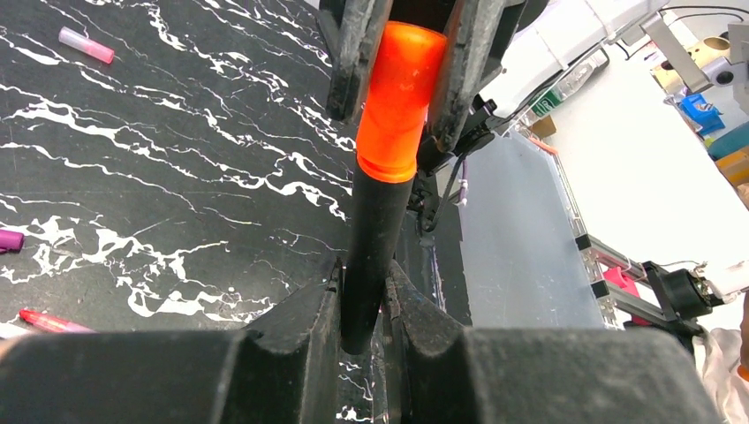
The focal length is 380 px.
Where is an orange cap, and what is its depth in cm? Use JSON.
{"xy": [412, 46], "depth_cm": 7.9}
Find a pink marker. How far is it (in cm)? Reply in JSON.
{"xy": [71, 39], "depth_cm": 32.8}
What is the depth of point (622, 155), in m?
2.37
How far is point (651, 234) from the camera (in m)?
2.07
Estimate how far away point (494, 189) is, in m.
0.69
